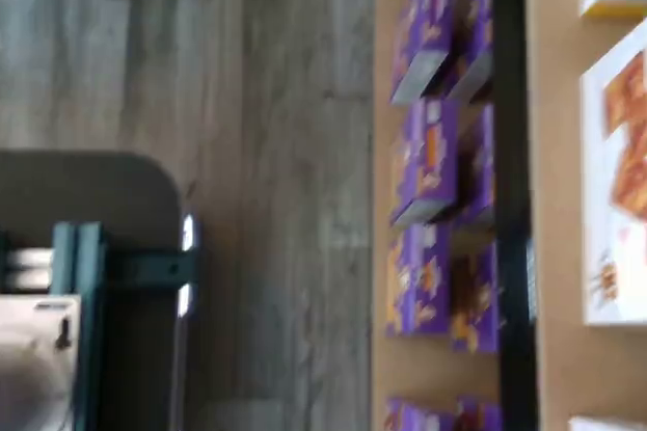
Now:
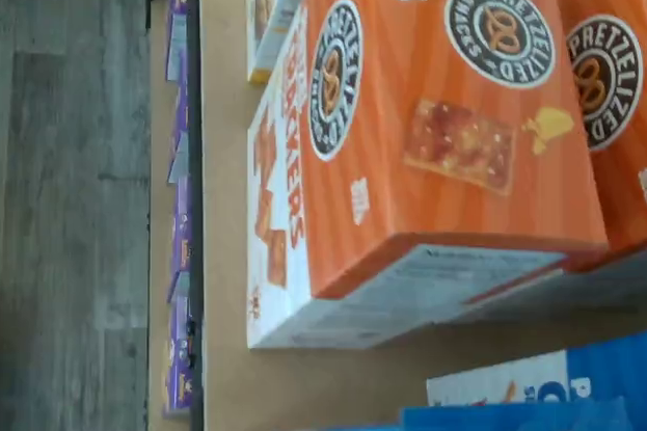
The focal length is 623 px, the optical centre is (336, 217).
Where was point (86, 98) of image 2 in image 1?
[310, 14]
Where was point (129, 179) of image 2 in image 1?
[350, 98]
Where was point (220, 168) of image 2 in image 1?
[549, 118]
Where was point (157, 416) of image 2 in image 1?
[381, 333]
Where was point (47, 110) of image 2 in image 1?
[274, 28]
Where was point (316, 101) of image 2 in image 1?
out of view
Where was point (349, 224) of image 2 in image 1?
out of view
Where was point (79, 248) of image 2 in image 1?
[306, 167]
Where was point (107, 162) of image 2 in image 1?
[330, 81]
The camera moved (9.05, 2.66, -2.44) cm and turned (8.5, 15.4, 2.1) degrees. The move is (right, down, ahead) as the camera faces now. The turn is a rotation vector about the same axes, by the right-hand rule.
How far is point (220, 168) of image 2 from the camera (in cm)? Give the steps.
Same point in image 1: (549, 118)
Lens distortion: small
Without the rotation = (549, 118) rotated by (-8.5, -15.4, -2.1) degrees = (370, 210)
Disparity in x = 370 - 220 = 150 px
Pixels from centre = 370 - 336 = 34 px
Depth = (focal length * move right - pixels from centre * move ahead) / disparity = (623 * 9.05 - 34 * (-2.44)) / 150 = (5638.15 - (-82.96)) / 150 = 5721.11 / 150 = 38.1 cm
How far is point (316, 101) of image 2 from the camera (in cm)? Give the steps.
Same point in image 1: out of view, so can't triangulate
Estimated depth ≈ 24.1 cm
